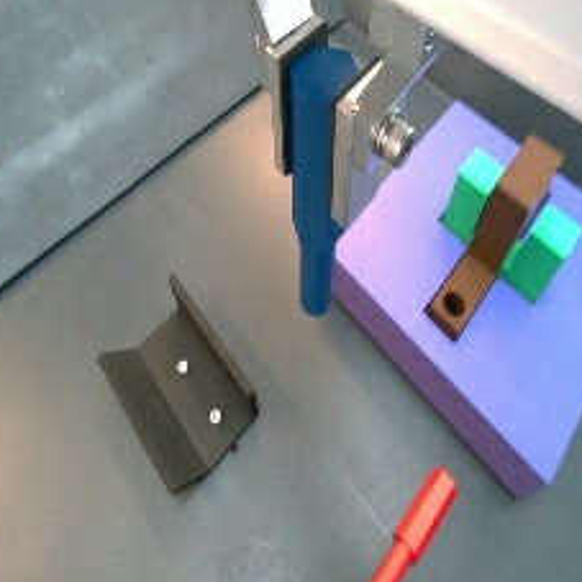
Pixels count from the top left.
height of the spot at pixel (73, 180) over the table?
Its height is 30 mm.

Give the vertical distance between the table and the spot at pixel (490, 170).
Its height is 108 mm.

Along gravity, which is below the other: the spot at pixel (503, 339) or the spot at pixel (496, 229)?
It's the spot at pixel (503, 339).

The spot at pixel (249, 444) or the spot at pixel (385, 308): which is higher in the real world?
It's the spot at pixel (385, 308).

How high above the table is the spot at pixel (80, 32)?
It's 102 mm up.

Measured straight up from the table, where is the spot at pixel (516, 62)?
It's 327 mm up.

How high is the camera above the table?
The camera is at 367 mm.

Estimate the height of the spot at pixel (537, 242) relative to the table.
It's 102 mm up.

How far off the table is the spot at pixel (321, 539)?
Its height is 0 mm.

